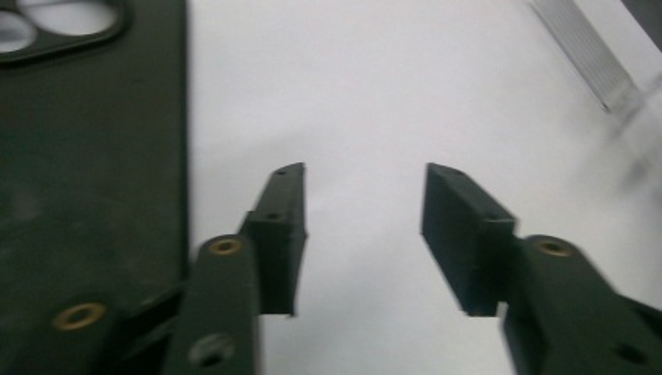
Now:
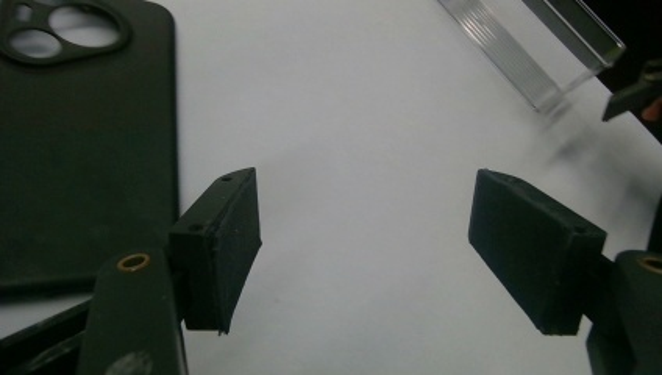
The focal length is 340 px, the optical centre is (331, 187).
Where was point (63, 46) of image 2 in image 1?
[39, 33]
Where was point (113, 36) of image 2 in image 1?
[107, 18]
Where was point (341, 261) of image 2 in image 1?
[381, 315]
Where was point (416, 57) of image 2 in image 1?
[475, 43]
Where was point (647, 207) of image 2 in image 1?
out of view
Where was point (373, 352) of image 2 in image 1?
out of view
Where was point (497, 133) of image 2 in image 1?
[562, 141]
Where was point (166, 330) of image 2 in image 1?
on the gripper
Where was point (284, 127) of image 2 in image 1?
[319, 139]
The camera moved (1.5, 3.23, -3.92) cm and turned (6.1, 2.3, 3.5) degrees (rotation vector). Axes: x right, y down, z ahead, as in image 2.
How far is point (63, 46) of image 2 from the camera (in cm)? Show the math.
Match in image 1: (39, 33)
Lens distortion: small
Without the rotation = (39, 33) rotated by (-6.1, -2.3, -3.5) degrees = (19, 88)
Shift in x = 19 - 63 = -44 px
Pixels from centre = 19 - 331 = -312 px
Depth = (focal length * move right - pixels from centre * move ahead) / shift = (340 * 1.5 - (-312) * (-3.92)) / (-44) = (510 - 1223.04) / (-44) = -713.04 / (-44) = 16.2 cm
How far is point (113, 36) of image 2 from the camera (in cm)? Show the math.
Match in image 1: (107, 18)
Lens distortion: small
Without the rotation = (107, 18) rotated by (-6.1, -2.3, -3.5) degrees = (89, 71)
Shift in y = 71 - 36 = 35 px
Pixels from centre = 71 - 187 = -116 px
Depth = (focal length * move down - pixels from centre * move ahead) / shift = (340 * 3.23 - (-116) * (-3.92)) / 35 = (1098.2 - 454.72) / 35 = 643.48 / 35 = 18.4 cm
